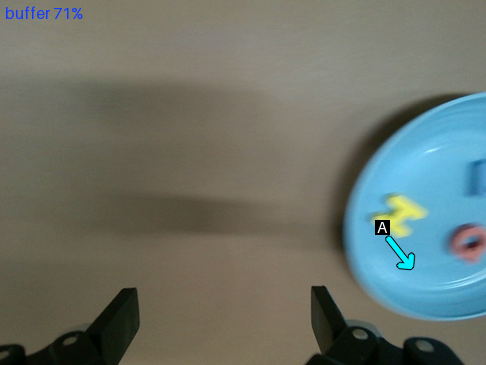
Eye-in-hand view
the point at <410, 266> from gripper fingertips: 19.3 centimeters
